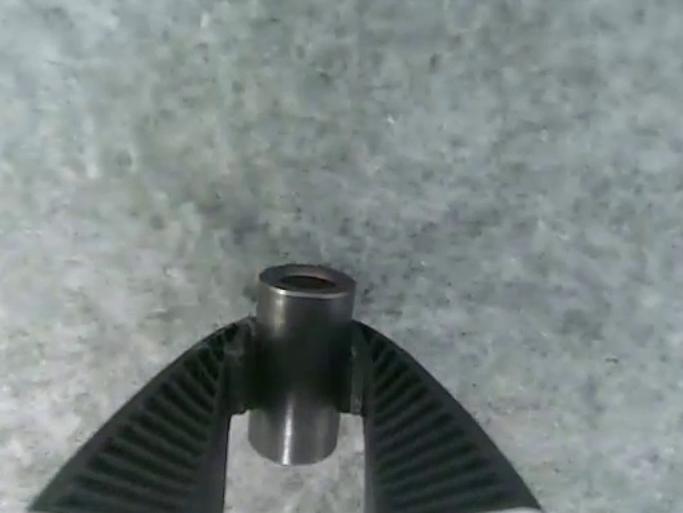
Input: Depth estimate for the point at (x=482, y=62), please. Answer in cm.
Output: 11.4 cm
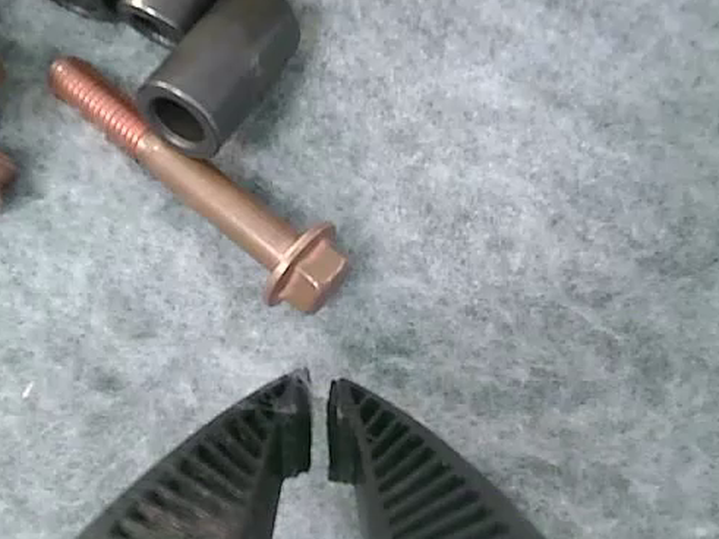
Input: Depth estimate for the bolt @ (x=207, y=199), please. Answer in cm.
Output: 13.3 cm
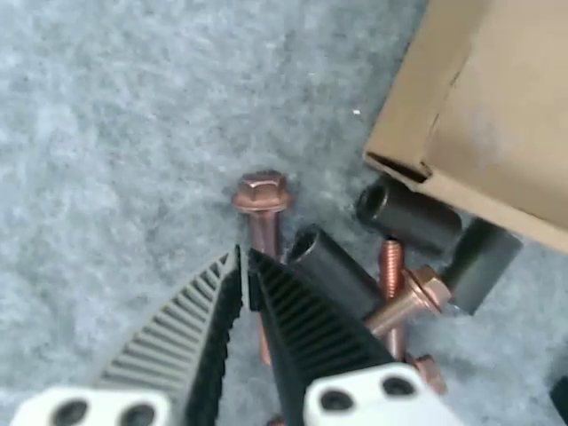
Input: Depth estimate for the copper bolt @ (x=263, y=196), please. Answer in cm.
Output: 13.0 cm
